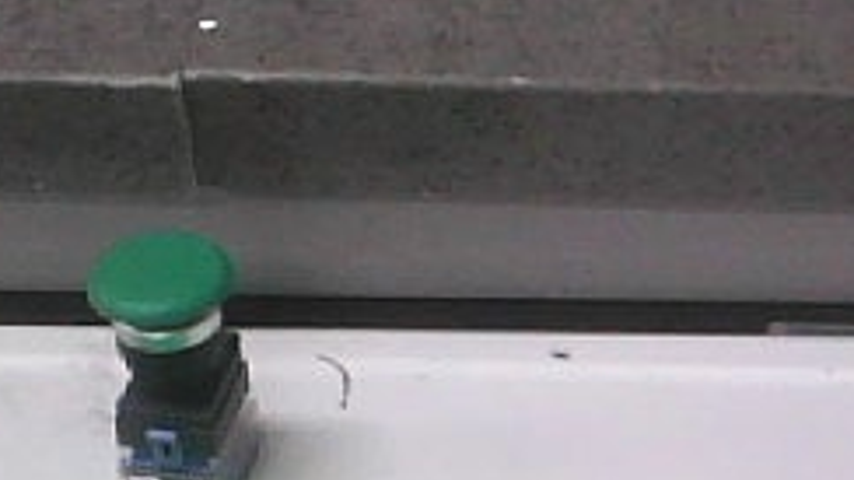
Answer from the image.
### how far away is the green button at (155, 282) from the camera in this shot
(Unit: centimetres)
approximately 45.8 centimetres

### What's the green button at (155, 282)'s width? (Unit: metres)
approximately 0.038 metres

